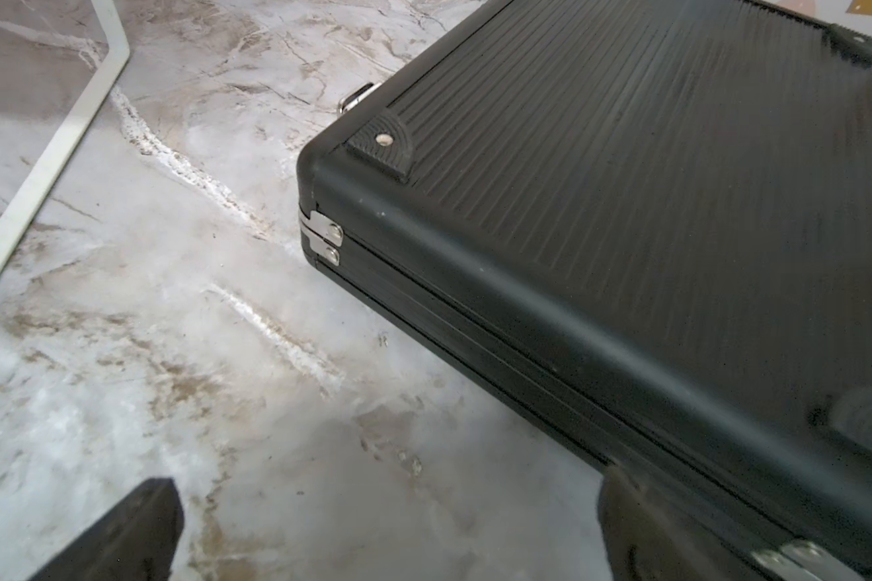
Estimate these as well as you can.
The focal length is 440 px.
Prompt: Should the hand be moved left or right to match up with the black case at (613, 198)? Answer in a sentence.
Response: Aligning the TCP with the black case requires a shift to the right.

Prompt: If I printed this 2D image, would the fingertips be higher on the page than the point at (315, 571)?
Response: Yes.

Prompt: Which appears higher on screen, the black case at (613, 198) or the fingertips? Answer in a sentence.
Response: The black case at (613, 198) is higher in the photo.

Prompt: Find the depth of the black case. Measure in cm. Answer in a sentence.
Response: The distance between the lens and the black case is 15.2 centimeters.

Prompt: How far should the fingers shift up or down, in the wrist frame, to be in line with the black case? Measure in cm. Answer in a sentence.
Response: Measured in the wrist cam image, the black case's vertical distance from the end effector's aim line is 3.3 centimeters up.

